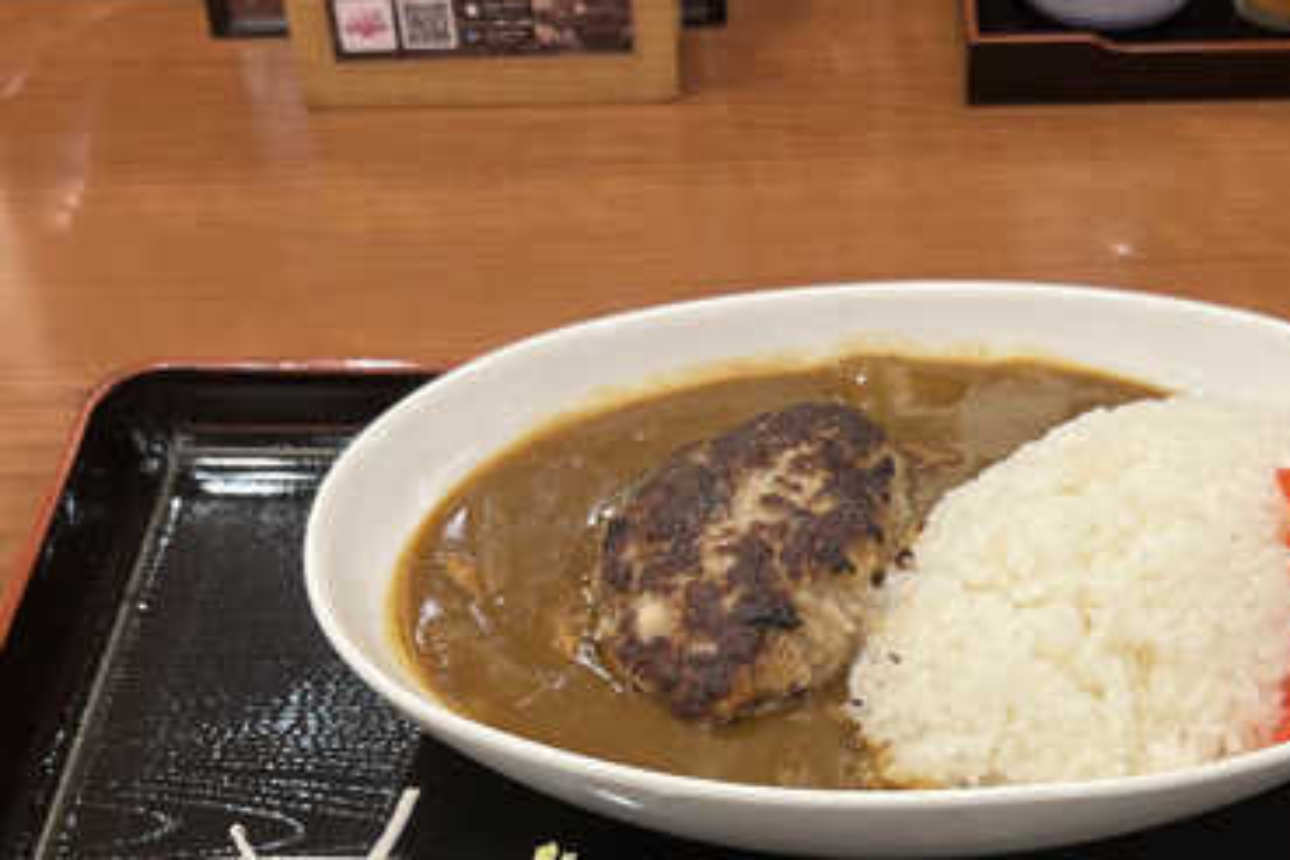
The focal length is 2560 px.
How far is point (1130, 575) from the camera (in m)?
0.528
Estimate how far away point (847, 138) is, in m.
0.725
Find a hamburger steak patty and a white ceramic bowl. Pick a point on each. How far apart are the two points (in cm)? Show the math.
Hamburger steak patty: at (749, 561), depth ≈ 53.4 cm
White ceramic bowl: at (819, 333), depth ≈ 59.4 cm
Difference across the image ≈ 6.0 cm
Depth difference = 59.4 - 53.4 = 6.0 cm
Total distance = √(difference across the image² + depth difference²) = √(6.0² + 6.0²) = 8.5 cm
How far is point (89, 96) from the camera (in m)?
0.757
